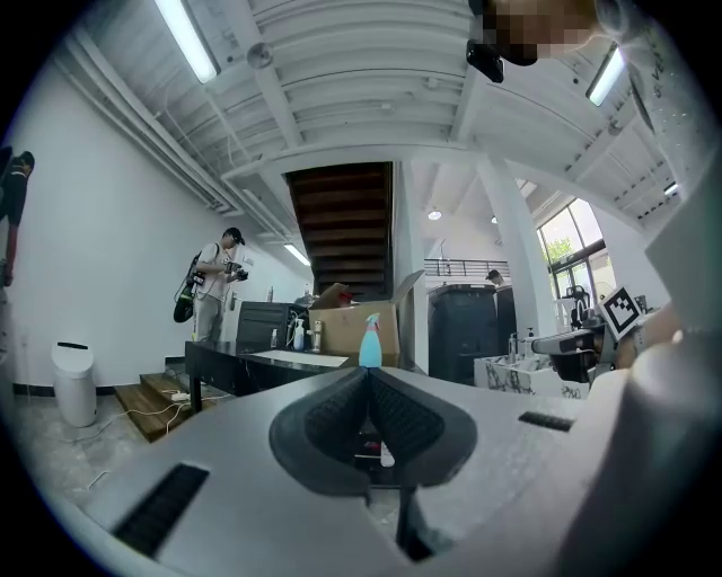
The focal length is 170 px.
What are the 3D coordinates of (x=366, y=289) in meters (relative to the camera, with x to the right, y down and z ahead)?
(0.044, 0.042, 3.033)

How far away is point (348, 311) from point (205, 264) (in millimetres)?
1526

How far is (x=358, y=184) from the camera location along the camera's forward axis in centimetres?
192.1

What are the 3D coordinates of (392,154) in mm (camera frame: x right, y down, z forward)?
(289, -1348, 1473)

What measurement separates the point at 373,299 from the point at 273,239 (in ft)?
8.16

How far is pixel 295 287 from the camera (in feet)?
14.75

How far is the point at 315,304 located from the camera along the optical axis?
1.03 meters

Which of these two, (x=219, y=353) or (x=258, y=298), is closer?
(x=219, y=353)

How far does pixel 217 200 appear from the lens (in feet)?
5.83

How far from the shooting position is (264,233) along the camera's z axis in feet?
9.52

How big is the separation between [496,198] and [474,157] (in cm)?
55.6

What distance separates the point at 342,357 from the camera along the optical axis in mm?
778

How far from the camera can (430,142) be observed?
1.30 m

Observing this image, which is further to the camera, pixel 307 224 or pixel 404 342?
pixel 307 224

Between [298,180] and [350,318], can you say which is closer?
[350,318]

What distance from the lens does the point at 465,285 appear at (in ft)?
4.03

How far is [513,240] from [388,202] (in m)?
1.46

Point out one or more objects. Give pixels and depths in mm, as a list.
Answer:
- spray bottle (369, 343): 587 mm
